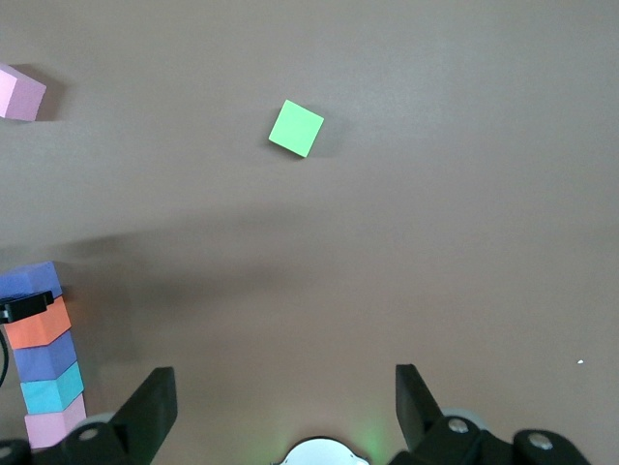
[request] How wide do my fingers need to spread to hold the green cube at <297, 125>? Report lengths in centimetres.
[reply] 5.9 cm
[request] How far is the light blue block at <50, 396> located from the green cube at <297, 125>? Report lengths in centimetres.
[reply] 59.4 cm
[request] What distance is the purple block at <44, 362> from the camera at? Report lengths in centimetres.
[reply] 59.9 cm
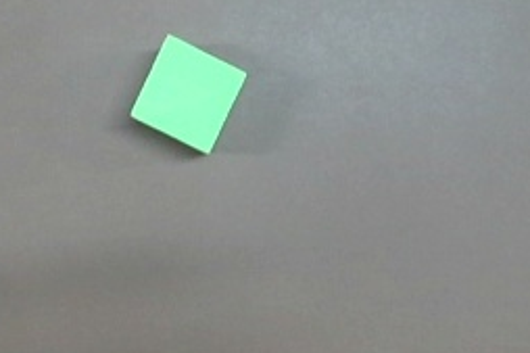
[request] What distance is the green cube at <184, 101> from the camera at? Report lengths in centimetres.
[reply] 55.0 cm
